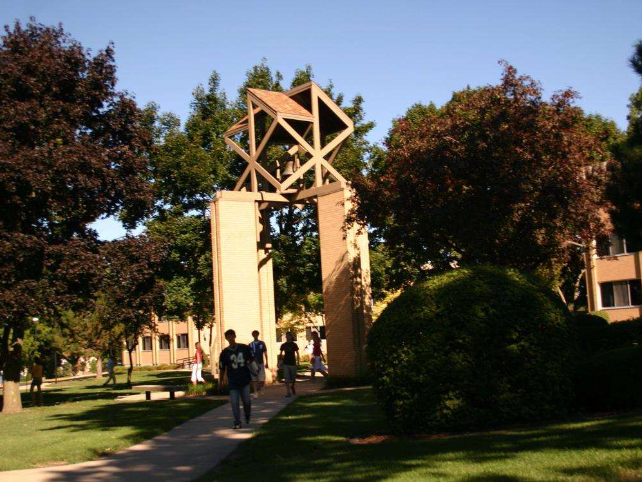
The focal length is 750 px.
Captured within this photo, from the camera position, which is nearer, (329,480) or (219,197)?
(329,480)

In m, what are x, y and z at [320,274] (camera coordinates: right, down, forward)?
(-0.03, 1.44, 31.80)

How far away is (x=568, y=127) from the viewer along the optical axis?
18.9m

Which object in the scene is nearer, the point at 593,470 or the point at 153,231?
the point at 593,470

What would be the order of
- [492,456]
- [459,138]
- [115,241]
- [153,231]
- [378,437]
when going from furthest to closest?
[153,231]
[115,241]
[459,138]
[378,437]
[492,456]

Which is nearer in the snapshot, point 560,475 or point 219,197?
point 560,475

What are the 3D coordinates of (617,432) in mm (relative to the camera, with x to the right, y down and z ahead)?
(3502, 2258, 8888)

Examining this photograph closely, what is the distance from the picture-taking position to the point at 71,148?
21.3 m

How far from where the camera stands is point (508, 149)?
18.3 metres

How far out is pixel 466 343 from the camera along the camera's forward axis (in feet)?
33.7

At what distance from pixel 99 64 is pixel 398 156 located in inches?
404

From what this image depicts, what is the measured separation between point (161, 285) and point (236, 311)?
9.20ft

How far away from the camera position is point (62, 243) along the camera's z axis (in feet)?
72.0

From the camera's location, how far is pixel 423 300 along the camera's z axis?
1086cm

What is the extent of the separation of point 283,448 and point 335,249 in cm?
1377

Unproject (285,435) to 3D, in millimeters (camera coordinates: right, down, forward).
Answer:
(-561, 3085, 11813)

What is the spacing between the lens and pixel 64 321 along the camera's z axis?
5397 centimetres

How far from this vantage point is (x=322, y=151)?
2510cm

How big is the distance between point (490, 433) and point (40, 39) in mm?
19026

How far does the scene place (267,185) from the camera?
88.4 feet

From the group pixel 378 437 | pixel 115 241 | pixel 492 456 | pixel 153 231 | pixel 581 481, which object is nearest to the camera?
pixel 581 481

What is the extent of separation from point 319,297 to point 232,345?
2714 centimetres

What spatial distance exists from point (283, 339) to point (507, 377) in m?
57.5
